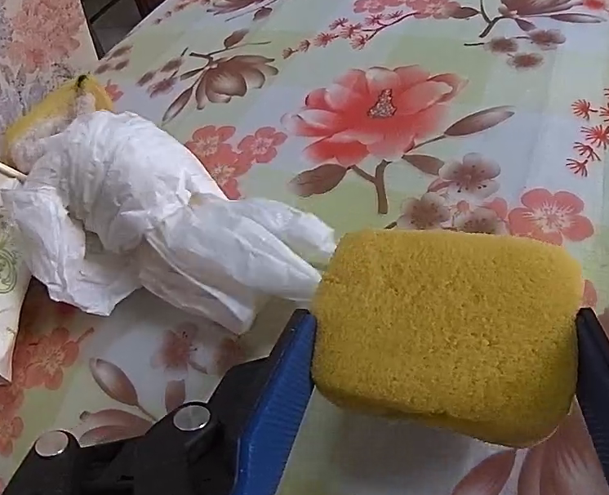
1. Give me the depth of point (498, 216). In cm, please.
Relative to the camera, point (498, 216) sits at a depth of 17.3 cm.
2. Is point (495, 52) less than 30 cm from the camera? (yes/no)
yes
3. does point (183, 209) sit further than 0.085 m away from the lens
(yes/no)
yes
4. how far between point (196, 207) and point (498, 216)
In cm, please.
The distance from point (196, 207) to point (498, 216) is 10.7 cm.
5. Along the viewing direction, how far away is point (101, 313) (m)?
Point (101, 313) has a depth from the camera of 0.185 m.
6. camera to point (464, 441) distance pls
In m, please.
The range from the camera to point (464, 441) is 0.132 m.
